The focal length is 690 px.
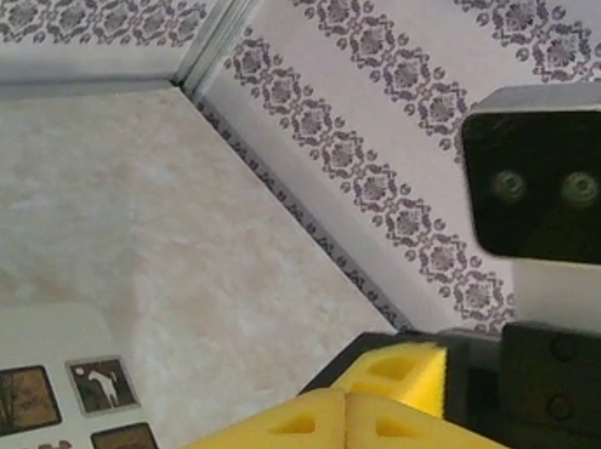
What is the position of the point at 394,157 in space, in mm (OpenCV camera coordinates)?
(114, -81, 823)

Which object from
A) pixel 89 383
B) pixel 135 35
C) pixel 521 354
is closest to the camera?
pixel 521 354

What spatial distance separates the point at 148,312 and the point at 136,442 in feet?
0.66

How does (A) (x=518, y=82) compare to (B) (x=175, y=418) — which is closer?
(B) (x=175, y=418)

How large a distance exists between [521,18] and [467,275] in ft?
0.98

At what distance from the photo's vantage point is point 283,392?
62.7cm

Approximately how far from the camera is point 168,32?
862 millimetres

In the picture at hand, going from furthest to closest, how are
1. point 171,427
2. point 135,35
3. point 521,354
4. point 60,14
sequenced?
point 135,35, point 60,14, point 171,427, point 521,354

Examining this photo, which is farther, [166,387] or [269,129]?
[269,129]

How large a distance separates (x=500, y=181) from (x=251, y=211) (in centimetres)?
63.1

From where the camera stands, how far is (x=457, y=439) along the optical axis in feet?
0.25

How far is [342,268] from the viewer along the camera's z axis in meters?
0.86

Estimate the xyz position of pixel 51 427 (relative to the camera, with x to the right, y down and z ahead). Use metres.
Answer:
(-0.136, 0.110, 0.389)

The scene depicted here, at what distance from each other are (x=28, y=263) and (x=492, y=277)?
1.613 ft

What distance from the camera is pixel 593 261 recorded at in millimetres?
165

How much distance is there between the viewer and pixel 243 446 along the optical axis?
0.08 metres

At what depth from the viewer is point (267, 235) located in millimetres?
778

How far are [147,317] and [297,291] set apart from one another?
188 millimetres

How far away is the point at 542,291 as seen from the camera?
0.18m

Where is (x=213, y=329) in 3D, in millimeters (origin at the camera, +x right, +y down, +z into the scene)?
(-78, 95, 634)

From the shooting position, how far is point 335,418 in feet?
0.27

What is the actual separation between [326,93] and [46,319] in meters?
0.51

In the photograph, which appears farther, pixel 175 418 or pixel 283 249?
pixel 283 249
